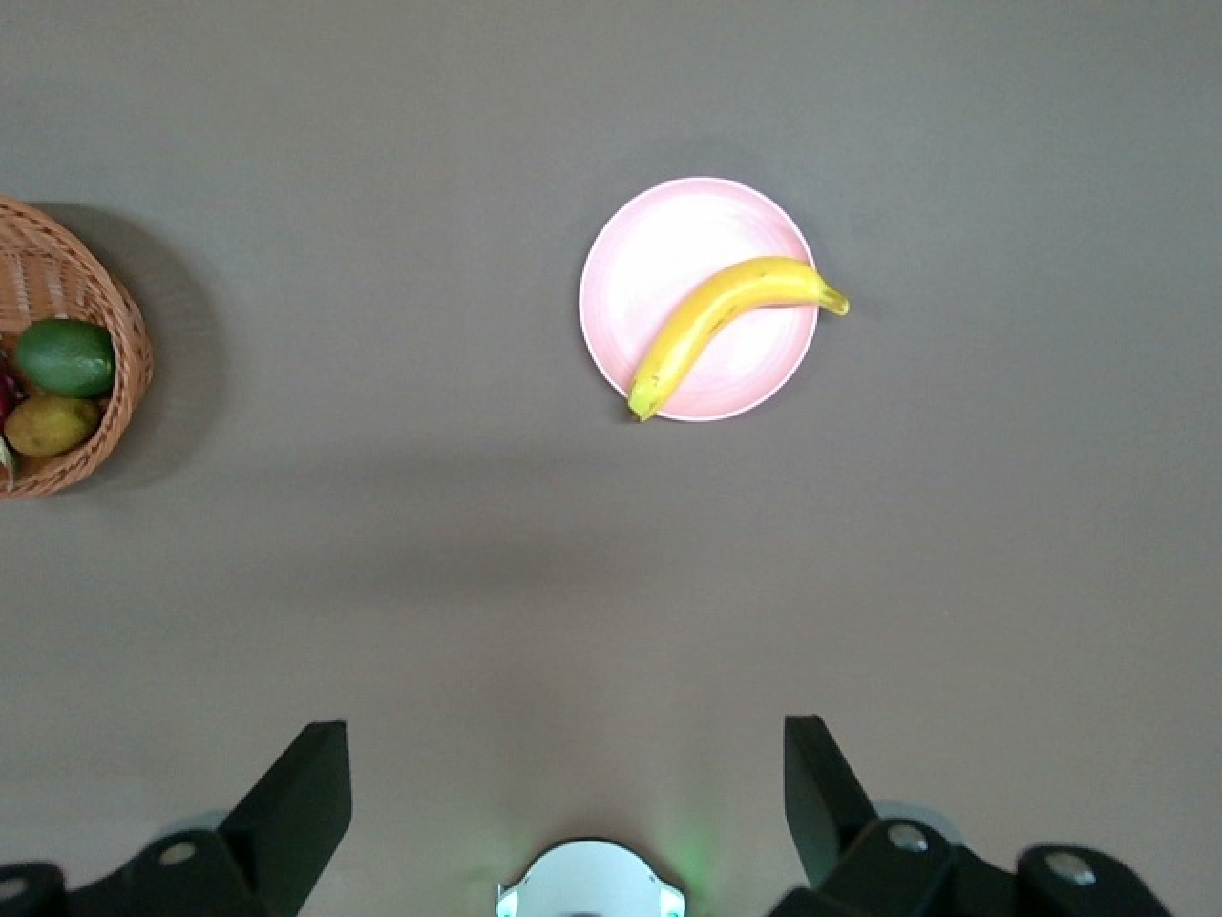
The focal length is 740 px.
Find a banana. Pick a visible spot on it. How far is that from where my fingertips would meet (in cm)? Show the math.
Where the fingertips would meet: pixel (566, 730), depth ≈ 16.4 cm
Banana: pixel (760, 281), depth ≈ 58.3 cm
Ahead = object depth - fingertip depth = 58.3 - 16.4 = 41.9 cm
Right of the fingertips ≈ 12.6 cm
Down from the fingertips ≈ -20.2 cm
Distance = √(ahead² + right² + down²) = √(41.9² + 12.6² + (-20.2)²) = 48.2 cm
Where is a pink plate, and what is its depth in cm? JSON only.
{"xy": [690, 228], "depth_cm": 61.5}
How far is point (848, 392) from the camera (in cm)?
64.6
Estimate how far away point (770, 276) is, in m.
0.583
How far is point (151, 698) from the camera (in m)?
0.711
